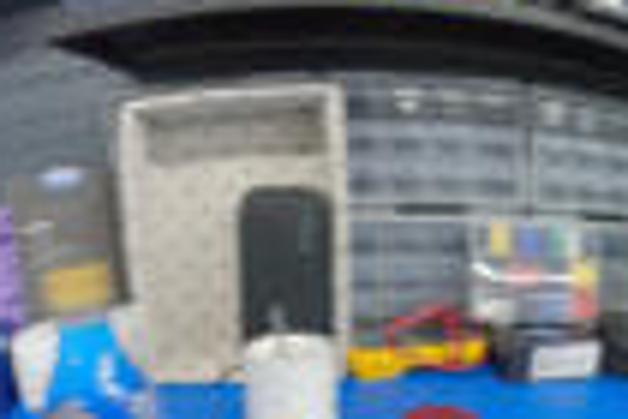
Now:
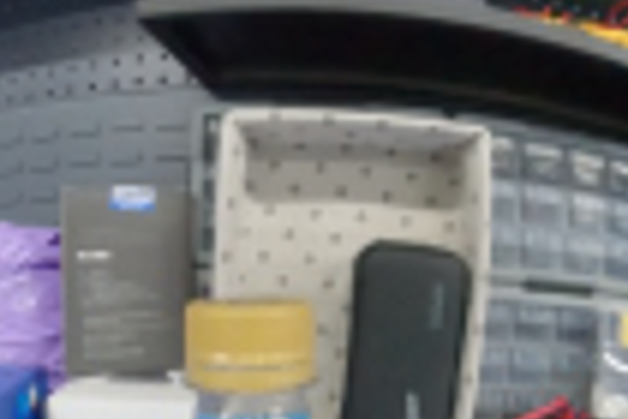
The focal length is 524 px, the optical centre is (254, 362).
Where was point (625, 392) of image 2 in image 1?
[501, 295]
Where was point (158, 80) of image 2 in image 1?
[82, 70]
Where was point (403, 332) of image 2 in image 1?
[279, 259]
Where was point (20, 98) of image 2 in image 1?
out of view
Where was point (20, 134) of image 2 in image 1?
out of view
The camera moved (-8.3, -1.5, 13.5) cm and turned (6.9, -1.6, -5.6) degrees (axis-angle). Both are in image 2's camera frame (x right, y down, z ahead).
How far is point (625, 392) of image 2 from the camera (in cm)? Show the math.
In image 1: (501, 295)
Lens distortion: too large to triangulate
Depth ≈ 48.5 cm
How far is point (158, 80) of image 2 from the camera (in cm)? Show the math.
In image 1: (82, 70)
Lens distortion: too large to triangulate
Depth ≈ 67.4 cm
